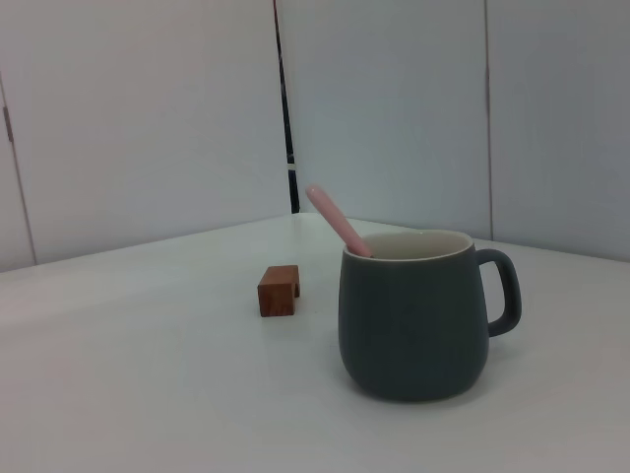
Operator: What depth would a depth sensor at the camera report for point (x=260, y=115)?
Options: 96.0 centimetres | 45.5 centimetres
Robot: 96.0 centimetres
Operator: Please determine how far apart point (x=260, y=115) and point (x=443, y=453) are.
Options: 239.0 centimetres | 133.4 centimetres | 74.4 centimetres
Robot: 74.4 centimetres
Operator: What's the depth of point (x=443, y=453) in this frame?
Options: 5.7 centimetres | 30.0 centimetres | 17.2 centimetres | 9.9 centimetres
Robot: 30.0 centimetres
